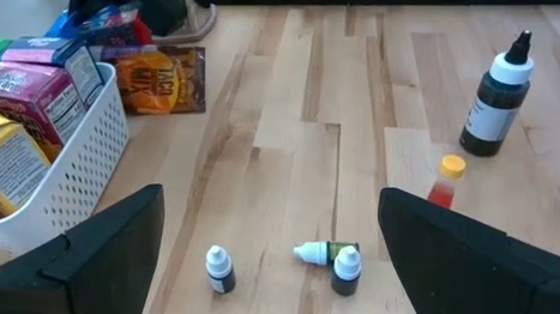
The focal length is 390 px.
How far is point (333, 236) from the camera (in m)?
0.317
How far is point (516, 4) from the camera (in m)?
0.547
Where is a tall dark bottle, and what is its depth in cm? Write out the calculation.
Position in the image: (504, 86)
Opposite edges: (472, 153), (530, 32)
Apparent span = √((530 - 472)² + (153 - 32)²) = 134 px
Actual span ≈ 11.4 cm
Distance = focal length · actual span / apparent span = 390 · 11.4 / 134 = 33.2 cm
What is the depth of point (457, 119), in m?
0.398
